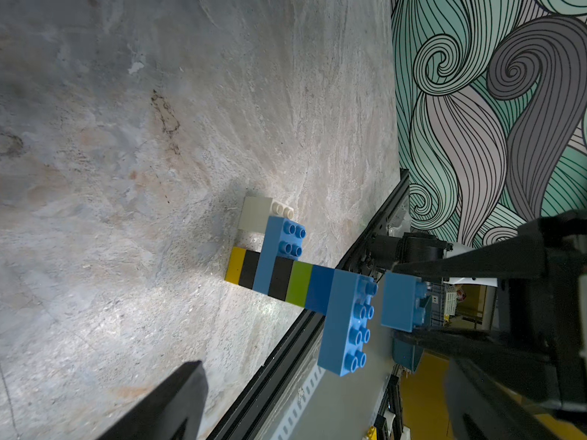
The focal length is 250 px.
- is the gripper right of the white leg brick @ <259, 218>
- Yep.
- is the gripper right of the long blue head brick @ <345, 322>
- Nope.
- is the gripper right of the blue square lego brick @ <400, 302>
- Nope.
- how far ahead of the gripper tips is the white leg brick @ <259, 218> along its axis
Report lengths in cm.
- 15.5 centimeters.
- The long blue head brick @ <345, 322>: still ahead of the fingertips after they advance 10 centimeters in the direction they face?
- Nope.
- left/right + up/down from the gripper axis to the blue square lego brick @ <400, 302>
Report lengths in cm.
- Right by 4.7 centimeters; down by 2.2 centimeters.
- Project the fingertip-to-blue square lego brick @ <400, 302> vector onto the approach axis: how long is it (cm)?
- 5.9 centimeters.
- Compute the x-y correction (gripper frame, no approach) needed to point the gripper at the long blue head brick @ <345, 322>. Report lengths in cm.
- Right by 1.4 centimeters; down by 4.0 centimeters.
